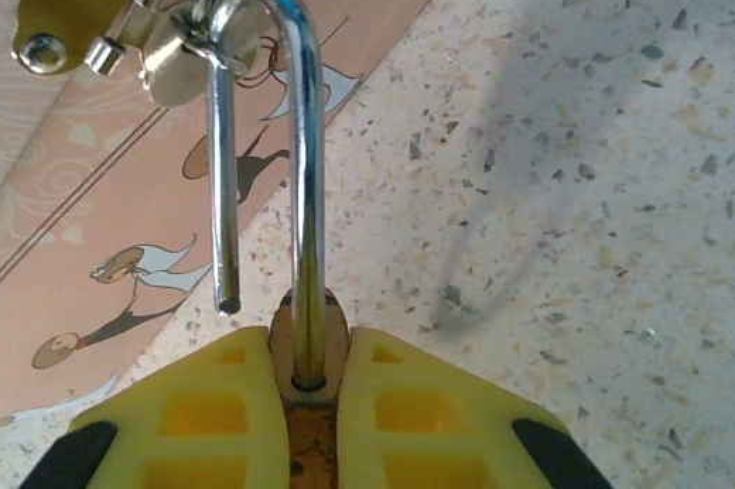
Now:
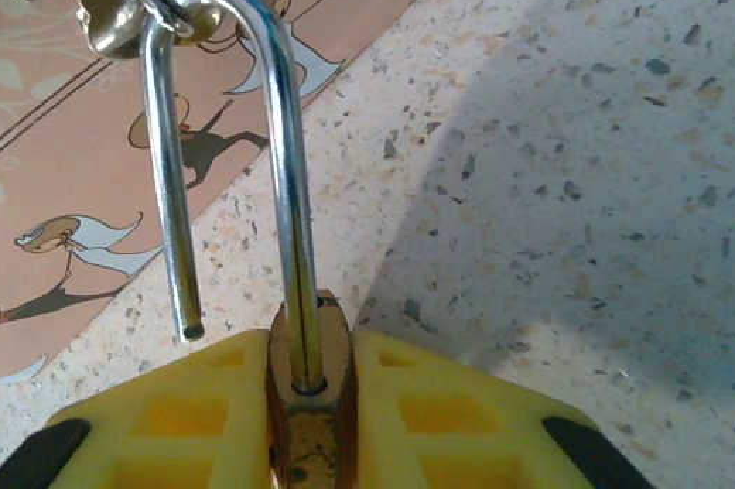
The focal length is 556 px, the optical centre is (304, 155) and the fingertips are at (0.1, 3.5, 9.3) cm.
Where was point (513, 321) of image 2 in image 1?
[546, 295]
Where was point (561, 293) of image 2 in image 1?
[587, 265]
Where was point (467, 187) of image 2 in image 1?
[489, 178]
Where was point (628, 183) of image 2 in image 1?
[636, 160]
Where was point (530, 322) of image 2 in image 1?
[562, 295]
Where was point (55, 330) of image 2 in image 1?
[125, 348]
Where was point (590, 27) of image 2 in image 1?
[586, 21]
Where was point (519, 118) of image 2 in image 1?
[530, 110]
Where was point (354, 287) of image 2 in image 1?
[396, 280]
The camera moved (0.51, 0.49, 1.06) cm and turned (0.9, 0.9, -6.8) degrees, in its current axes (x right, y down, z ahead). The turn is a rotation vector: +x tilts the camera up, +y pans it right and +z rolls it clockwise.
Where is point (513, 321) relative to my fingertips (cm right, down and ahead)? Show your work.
Match in image 1: (546, 295)
Lens distortion: small, but the point shifts too little to triangulate reliably
Estimated depth: about 9.4 cm
Right of the camera = (x - centre x) * depth / focal length = (513 - 304) * 9.4 / 556 = 3.5 cm
Down from the camera = (y - centre y) * depth / focal length = (321 - 155) * 9.4 / 556 = 2.8 cm
Offset = (right, down, depth) - fingertips = (3.5, 2.8, 9.4) - (0.1, 3.5, 9.3) = (3.4, -0.7, 0.1) cm
Between the fingers? maybe
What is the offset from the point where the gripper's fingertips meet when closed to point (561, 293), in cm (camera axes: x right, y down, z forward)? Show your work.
Match in image 1: (587, 265)
Lens distortion: small
Corrected for the turn = (587, 265) rotated by (-0.9, -0.9, 6.8) degrees = (562, 305)
Disparity in y = 305 - 293 = 12 px
Pixels from centre = 305 - 155 = 150 px
Depth = (focal length * move down - pixels from centre * move ahead) / disparity = (556 * 0.49 - 150 * 1.06) / 12 = (272.44 - 159) / 12 = 113.44 / 12 = 9.5 cm
Right of the camera = (x - centre x) * depth / focal length = (561 - 304) * 9.5 / 556 = 4.4 cm
Down from the camera = (y - centre y) * depth / focal length = (293 - 155) * 9.5 / 556 = 2.4 cm
Offset = (right, down, depth) - fingertips = (4.4, 2.4, 9.5) - (0.1, 3.5, 9.3) = (4.3, -1.1, 0.2) cm
Between the fingers? maybe
